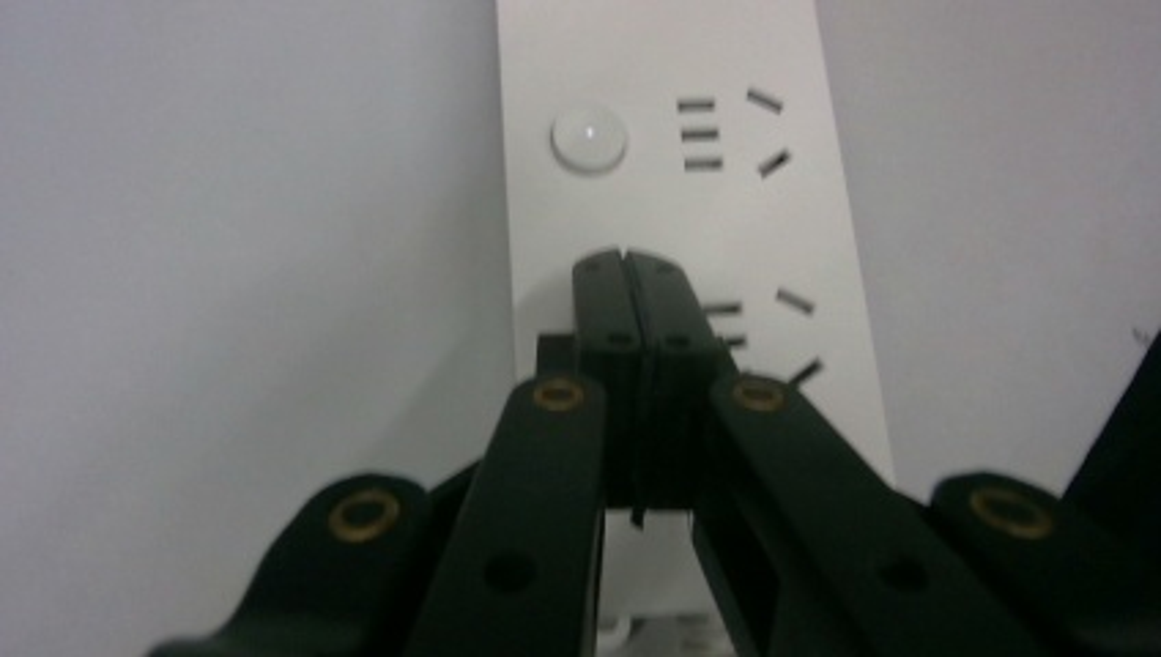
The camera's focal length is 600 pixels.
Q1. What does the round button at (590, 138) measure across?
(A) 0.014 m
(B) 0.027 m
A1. A

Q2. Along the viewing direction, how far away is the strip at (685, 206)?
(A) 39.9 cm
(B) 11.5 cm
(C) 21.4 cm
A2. B

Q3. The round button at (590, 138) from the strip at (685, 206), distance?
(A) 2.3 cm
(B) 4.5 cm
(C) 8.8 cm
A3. A

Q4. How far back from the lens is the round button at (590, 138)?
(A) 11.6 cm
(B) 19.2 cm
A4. A

